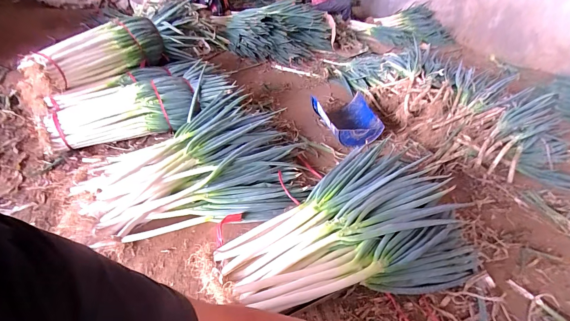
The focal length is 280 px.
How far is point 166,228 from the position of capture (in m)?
1.042

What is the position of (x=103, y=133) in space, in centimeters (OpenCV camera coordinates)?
(-87.6, -12.9, 135.2)

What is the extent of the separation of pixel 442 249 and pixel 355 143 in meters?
0.769

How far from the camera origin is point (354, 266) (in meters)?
0.753

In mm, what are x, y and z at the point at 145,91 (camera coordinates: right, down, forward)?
(-698, -347, 1403)

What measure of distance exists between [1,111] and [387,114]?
2351 mm

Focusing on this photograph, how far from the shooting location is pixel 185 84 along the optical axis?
1462 millimetres

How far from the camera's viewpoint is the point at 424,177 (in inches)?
39.49

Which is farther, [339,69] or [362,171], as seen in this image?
[339,69]

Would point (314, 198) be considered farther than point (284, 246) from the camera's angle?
Yes

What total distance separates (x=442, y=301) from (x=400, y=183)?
15.59 inches

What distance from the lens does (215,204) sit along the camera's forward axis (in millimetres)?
1079

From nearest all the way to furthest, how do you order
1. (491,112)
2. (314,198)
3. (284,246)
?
1. (284,246)
2. (314,198)
3. (491,112)

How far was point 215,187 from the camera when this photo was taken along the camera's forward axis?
42.96 inches

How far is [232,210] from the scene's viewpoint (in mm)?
1074

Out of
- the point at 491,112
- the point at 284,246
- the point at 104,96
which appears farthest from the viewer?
the point at 491,112

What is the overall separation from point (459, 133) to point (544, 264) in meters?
0.753

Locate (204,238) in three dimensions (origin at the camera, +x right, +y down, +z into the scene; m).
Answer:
(-0.294, 0.285, 1.023)

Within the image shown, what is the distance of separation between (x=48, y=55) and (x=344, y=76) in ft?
6.429

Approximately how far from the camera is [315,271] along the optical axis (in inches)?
29.45

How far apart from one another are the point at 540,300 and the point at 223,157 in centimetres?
124.9

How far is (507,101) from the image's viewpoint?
1.821m

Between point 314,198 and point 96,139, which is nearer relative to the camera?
point 314,198
